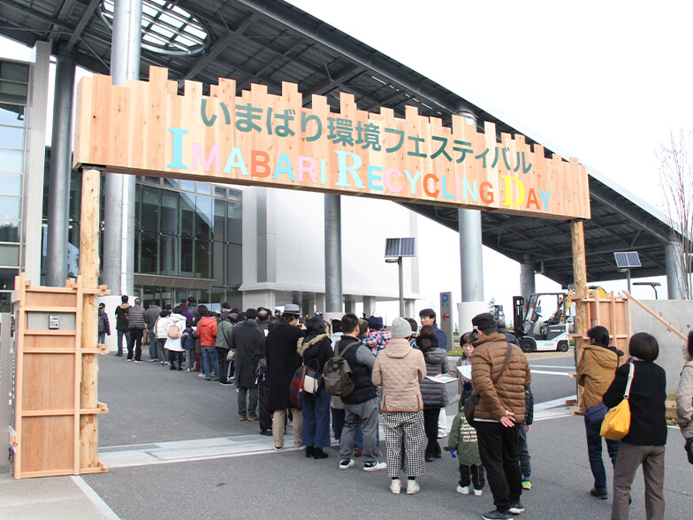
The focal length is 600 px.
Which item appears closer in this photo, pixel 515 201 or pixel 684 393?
pixel 684 393

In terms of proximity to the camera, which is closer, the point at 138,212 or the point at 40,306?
the point at 40,306

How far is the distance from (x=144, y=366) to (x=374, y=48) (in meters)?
14.7

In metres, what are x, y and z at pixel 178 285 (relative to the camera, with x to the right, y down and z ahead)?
(-8.63, 1.30, 30.99)

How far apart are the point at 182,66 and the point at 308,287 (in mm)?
13101

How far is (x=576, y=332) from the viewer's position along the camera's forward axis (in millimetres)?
10710

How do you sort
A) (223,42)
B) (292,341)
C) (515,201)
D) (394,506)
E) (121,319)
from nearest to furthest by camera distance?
1. (394,506)
2. (292,341)
3. (515,201)
4. (121,319)
5. (223,42)

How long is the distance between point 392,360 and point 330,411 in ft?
5.39

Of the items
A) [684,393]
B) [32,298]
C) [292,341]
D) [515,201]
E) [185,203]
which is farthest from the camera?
[185,203]

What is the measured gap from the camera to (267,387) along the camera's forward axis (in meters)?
8.19

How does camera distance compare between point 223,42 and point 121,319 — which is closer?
point 121,319

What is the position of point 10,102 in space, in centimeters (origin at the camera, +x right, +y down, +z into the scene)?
(-1492, -700, 2680)

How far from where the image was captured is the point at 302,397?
24.6 feet

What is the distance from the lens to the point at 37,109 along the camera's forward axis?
88.7ft

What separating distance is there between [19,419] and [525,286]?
39744mm

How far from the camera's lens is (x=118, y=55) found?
20.9 metres

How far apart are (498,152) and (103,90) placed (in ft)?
20.0

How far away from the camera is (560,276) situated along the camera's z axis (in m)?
45.3

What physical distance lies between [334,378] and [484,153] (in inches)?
195

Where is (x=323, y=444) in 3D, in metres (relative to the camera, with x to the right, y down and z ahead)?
(-0.27, 2.24, 7.26)

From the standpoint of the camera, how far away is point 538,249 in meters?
40.9

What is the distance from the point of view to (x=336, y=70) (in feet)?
86.1

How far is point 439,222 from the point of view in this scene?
1431 inches
